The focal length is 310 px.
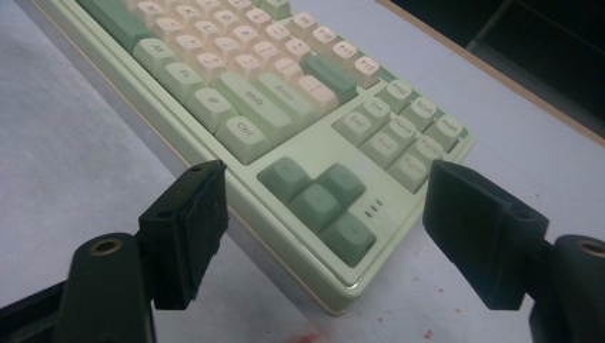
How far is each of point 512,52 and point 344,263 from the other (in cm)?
158.6

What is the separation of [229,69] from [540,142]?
0.995 feet

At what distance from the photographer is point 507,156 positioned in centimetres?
26.4

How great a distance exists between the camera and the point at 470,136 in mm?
202

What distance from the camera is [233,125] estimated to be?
0.147 meters

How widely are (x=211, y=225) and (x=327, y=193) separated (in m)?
0.063

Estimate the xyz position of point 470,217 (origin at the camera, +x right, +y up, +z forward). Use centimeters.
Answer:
(4.4, -1.2, 8.1)

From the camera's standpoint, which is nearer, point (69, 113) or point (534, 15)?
point (69, 113)

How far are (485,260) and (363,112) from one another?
0.120 meters

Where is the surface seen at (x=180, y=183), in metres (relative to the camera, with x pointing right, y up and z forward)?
(-0.032, -0.003, 0.083)

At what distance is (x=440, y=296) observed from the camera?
15.8 centimetres

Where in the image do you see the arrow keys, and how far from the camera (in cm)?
(321,205), 13.3 cm

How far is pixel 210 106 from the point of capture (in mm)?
150

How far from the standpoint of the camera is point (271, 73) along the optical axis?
7.02 inches

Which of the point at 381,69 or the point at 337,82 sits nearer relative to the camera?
the point at 337,82

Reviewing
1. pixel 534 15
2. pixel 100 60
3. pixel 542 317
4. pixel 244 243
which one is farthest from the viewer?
pixel 534 15

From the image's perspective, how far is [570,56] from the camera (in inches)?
47.67

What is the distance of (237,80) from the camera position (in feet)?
0.545
